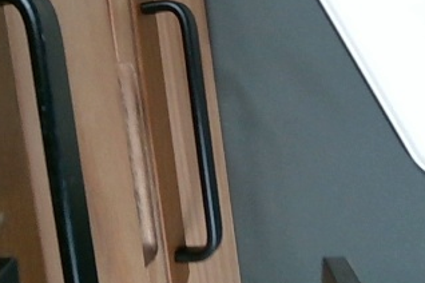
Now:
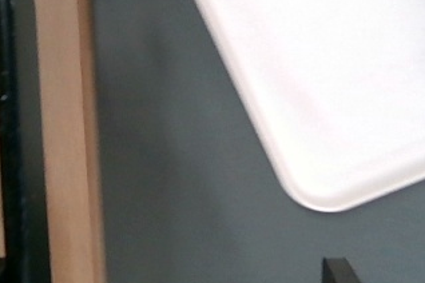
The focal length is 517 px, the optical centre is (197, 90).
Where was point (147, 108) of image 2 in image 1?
[268, 94]
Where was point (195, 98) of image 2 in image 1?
[315, 80]
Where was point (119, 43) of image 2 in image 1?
[236, 33]
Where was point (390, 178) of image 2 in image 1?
out of view
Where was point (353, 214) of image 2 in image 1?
out of view
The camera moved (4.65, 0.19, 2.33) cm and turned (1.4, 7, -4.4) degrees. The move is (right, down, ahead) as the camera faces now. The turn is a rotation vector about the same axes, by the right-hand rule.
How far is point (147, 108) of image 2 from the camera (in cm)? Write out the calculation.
In image 1: (268, 94)
Lens distortion: small
With the camera's turn undone = (268, 94) rotated by (-1.4, -7, 4.4) degrees = (203, 110)
Disparity in x = 203 - 147 = 56 px
Pixels from centre = 203 - 197 = 6 px
Depth = (focal length × move right - pixels from centre × move ahead) / disparity = (517 × 4.65 - 6 × 2.33) / 56 = (2404.05 - 13.98) / 56 = 2390.07 / 56 = 42.7 cm
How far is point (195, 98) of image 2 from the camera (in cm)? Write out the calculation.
In image 1: (315, 80)
Lens distortion: small
With the camera's turn undone = (315, 80) rotated by (-1.4, -7, 4.4) degrees = (250, 99)
Disparity in x = 250 - 195 = 55 px
Pixels from centre = 250 - 197 = 53 px
Depth = (focal length × move right - pixels from centre × move ahead) / disparity = (517 × 4.65 - 53 × 2.33) / 55 = (2404.05 - 123.49) / 55 = 2280.56 / 55 = 41.5 cm
